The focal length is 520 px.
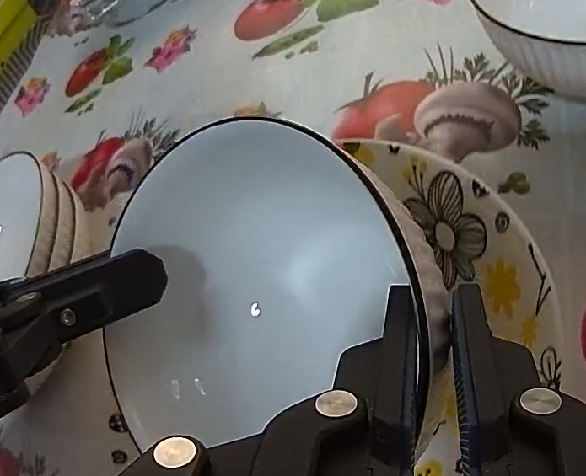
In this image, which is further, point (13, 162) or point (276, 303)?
point (13, 162)

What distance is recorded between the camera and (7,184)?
352mm

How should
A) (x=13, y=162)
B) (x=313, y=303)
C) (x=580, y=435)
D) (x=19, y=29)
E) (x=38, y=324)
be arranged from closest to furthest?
(x=580, y=435)
(x=38, y=324)
(x=313, y=303)
(x=13, y=162)
(x=19, y=29)

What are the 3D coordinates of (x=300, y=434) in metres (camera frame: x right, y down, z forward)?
(0.000, 0.030, 0.077)

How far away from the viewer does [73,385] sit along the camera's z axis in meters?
0.29

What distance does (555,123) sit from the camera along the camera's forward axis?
0.21 metres

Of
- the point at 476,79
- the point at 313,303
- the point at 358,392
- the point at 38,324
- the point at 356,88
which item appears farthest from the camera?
the point at 356,88

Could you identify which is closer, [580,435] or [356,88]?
[580,435]

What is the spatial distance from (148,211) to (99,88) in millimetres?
364

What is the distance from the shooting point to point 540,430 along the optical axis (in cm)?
6.9

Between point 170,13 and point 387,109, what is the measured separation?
317 millimetres

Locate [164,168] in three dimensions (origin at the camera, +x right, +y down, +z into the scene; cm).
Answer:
(-4.1, -2.1, 16.1)

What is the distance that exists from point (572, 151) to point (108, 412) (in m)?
0.27

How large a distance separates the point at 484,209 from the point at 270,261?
72mm

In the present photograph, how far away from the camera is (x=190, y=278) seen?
0.576ft

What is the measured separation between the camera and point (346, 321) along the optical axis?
15.7 cm

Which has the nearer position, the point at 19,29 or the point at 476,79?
the point at 476,79

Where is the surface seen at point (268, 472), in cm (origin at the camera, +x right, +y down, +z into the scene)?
(-0.5, 3.3, 6.9)

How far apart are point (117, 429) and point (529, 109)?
0.27 m

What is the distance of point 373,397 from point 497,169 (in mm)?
164

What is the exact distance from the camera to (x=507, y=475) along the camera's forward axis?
6.6cm

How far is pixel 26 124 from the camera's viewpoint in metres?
0.54

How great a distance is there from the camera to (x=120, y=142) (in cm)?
39.6
